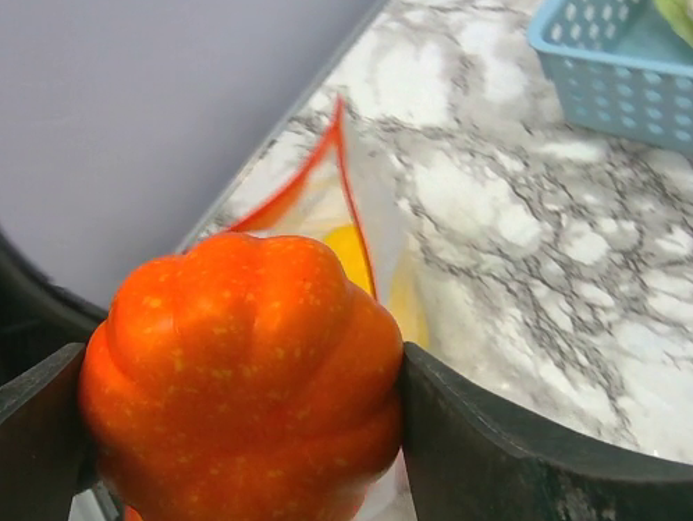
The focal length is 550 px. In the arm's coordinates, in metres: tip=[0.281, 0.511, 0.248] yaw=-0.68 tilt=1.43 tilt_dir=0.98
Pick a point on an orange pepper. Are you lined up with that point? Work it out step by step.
Orange pepper: pixel (241, 404)
Spot straight below the gripper: (245, 358)
Gap right in the picture ~ 0.017 m
Gap up in the picture ~ -0.023 m
Picture right, in the arm's axes = (cos(yaw), sin(yaw)) = (cos(-0.68), sin(-0.68)) = (0.778, -0.629)
Picture up, in the arm's axes = (-sin(yaw), cos(yaw)) = (0.629, 0.778)
Move = gap right * picture right + gap up * picture up = 0.017 * (0.778, -0.629) + (-0.023) * (0.629, 0.778) = (-0.001, -0.029) m
New position = tip + move = (0.281, 0.511) + (-0.001, -0.029) = (0.280, 0.482) m
Length of the move = sqrt((-0.001)**2 + (-0.029)**2) = 0.029 m
Lined up (within 0.02 m)? 0.029 >= 0.02, so no
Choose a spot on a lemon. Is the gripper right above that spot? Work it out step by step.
Lemon: pixel (405, 304)
Spot straight below the gripper: (245, 358)
Gap right in the picture ~ -0.010 m, after correcting for the viewing angle (in raw pixels, the point is right of the landing spot)
Gap up in the picture ~ 0.110 m
Picture right, in the arm's axes = (cos(yaw), sin(yaw)) = (cos(-0.68), sin(-0.68)) = (0.778, -0.629)
Picture up, in the arm's axes = (-sin(yaw), cos(yaw)) = (0.629, 0.778)
Move = gap right * picture right + gap up * picture up = -0.010 * (0.778, -0.629) + 0.110 * (0.629, 0.778) = (0.061, 0.092) m
New position = tip + move = (0.281, 0.511) + (0.061, 0.092) = (0.342, 0.603) m
Length of the move = sqrt(0.061**2 + 0.092**2) = 0.110 m
Lined up (within 0.02 m)? 0.110 >= 0.02, so no
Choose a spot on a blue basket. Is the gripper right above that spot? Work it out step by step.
Blue basket: pixel (628, 80)
Spot straight below the gripper: (245, 358)
Gap right in the picture ~ 0.141 m
Gap up in the picture ~ 0.180 m
Picture right, in the arm's axes = (cos(yaw), sin(yaw)) = (cos(-0.68), sin(-0.68)) = (0.778, -0.629)
Picture up, in the arm's axes = (-sin(yaw), cos(yaw)) = (0.629, 0.778)
Move = gap right * picture right + gap up * picture up = 0.141 * (0.778, -0.629) + 0.180 * (0.629, 0.778) = (0.223, 0.051) m
New position = tip + move = (0.281, 0.511) + (0.223, 0.051) = (0.504, 0.562) m
Length of the move = sqrt(0.223**2 + 0.051**2) = 0.229 m
Lined up (within 0.02 m)? 0.229 >= 0.02, so no
